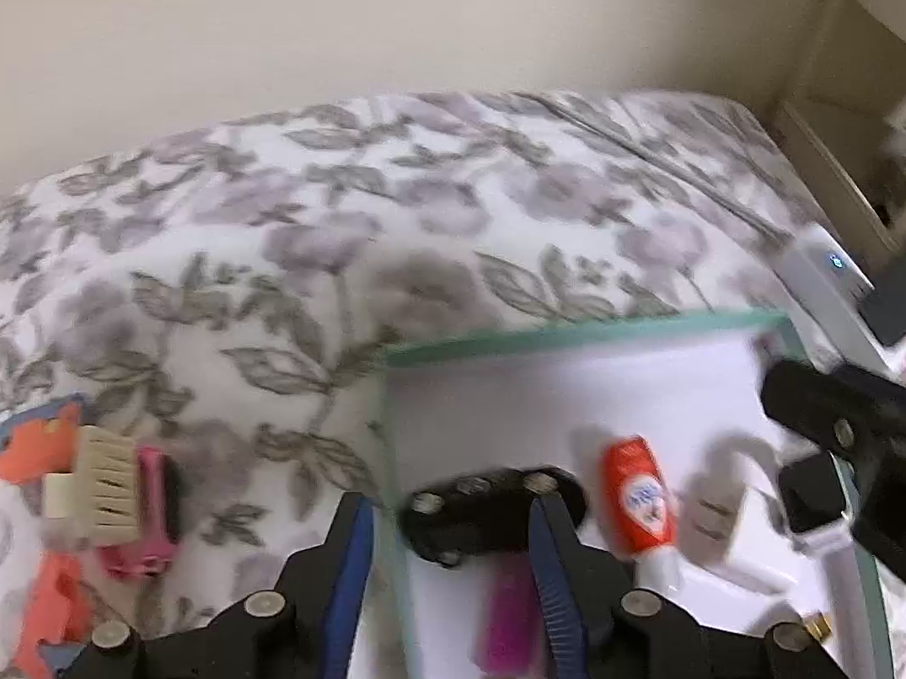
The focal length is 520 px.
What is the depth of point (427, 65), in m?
0.373
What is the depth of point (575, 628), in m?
0.078
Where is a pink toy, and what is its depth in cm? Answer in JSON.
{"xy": [154, 513], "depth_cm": 20.5}
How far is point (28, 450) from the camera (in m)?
0.211
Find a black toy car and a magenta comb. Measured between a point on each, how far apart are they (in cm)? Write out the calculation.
Black toy car: pixel (490, 513), depth ~ 19.3 cm
Magenta comb: pixel (507, 618), depth ~ 19.8 cm
Offset across the image ~ 4.9 cm
Depth offset = 19.8 - 19.3 = 0.5 cm
Distance = sqrt(offset across the image**2 + depth offset**2) = sqrt(4.9**2 + 0.5**2) = 4.9 cm
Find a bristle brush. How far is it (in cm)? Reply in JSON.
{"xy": [108, 483], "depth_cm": 19.2}
